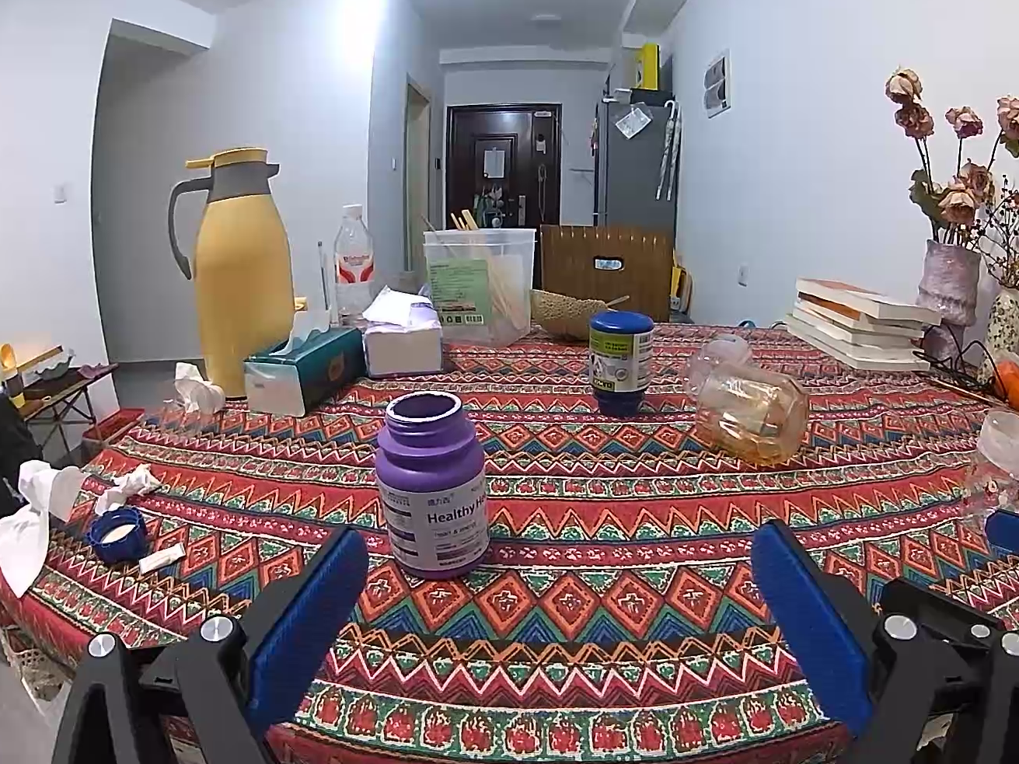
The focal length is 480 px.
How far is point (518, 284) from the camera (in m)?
0.736
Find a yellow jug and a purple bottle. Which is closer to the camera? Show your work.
Yellow jug: pixel (239, 276), depth: about 46.3 cm
Purple bottle: pixel (430, 486), depth: about 23.6 cm
Depths: 23.6 < 46.3
Answer: purple bottle
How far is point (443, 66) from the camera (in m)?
4.002
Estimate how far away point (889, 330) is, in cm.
67.3
